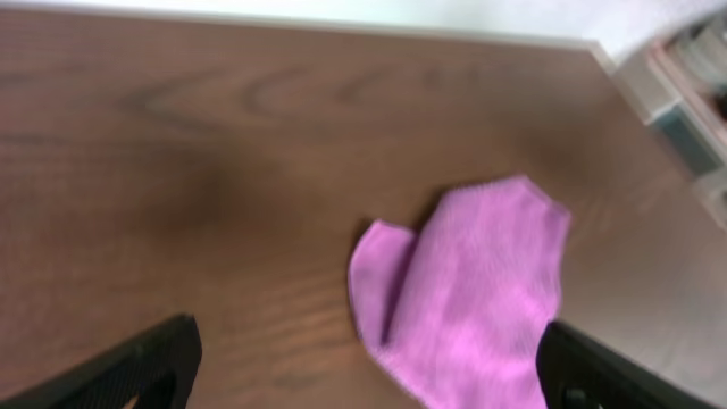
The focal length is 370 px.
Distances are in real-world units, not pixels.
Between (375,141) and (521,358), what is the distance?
25.0cm

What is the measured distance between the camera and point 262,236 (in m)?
0.292

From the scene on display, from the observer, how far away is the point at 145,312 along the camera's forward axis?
0.775 ft

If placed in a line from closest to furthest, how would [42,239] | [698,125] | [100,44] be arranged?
[42,239]
[100,44]
[698,125]

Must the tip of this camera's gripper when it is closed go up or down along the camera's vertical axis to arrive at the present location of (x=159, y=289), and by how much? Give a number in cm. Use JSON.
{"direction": "down", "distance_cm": 2.2}

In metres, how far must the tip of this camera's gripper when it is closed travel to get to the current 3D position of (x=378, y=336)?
0.198

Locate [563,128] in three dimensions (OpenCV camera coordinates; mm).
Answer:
(312, -120, 578)

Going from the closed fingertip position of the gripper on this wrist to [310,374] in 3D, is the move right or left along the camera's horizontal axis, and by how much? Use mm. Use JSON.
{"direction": "left", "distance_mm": 39}

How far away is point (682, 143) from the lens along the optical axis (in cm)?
92.4

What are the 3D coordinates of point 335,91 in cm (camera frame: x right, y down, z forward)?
(-3.3, -12.2, 39.7)

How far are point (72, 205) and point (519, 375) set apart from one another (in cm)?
37.3

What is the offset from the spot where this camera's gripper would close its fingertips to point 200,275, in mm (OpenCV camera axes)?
(-116, 16, 165)

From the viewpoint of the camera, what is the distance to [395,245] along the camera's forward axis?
0.326 metres

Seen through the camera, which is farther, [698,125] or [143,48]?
[698,125]

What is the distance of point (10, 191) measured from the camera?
23.4 cm

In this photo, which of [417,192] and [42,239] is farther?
[417,192]

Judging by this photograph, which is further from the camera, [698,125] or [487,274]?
[698,125]

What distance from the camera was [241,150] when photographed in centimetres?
31.7

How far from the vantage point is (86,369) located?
63mm

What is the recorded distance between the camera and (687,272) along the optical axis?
55.1 centimetres

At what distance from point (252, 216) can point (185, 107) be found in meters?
0.113

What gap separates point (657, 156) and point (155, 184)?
0.821 metres

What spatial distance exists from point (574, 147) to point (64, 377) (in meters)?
0.639

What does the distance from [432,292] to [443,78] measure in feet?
1.024

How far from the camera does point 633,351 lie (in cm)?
42.0

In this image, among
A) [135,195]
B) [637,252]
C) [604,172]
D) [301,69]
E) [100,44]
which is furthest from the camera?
[604,172]

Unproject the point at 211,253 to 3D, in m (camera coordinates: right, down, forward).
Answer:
(-0.113, 0.036, 0.270)
